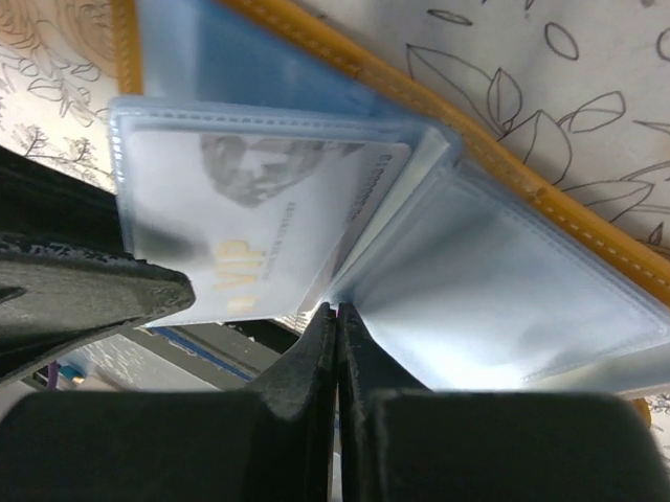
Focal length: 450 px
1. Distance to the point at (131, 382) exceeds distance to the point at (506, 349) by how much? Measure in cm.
38.3 centimeters.
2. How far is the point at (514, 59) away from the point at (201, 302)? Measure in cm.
10.0 centimeters.
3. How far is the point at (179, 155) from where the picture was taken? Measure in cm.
8.2 centimeters.
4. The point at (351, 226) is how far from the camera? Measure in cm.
11.4 centimeters.
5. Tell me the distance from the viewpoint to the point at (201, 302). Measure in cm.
13.1 centimeters.
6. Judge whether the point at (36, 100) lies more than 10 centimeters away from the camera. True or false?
True.
